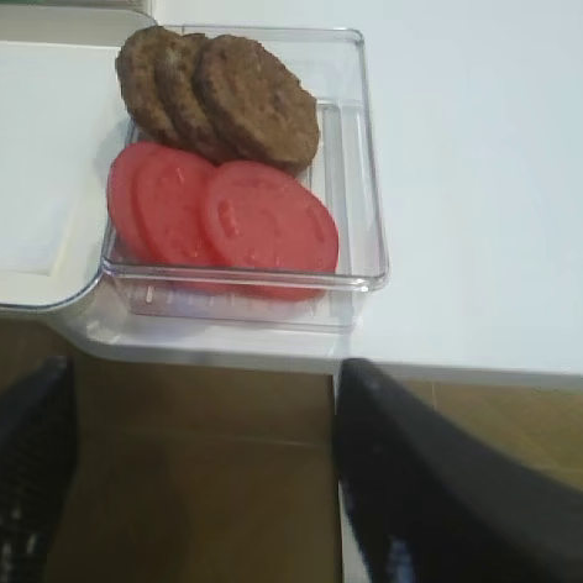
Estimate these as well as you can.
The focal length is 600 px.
Teleop check: in the wrist view, should I jog up or down to line up with the tray at pixel 326,58, and how far? Reply in plain English.
Estimate: 0.05 meters up.
If we only count the gripper's forward direction, how far is the tray at pixel 326,58 from the fingertips? Reply in plain English.
It's 0.36 meters.
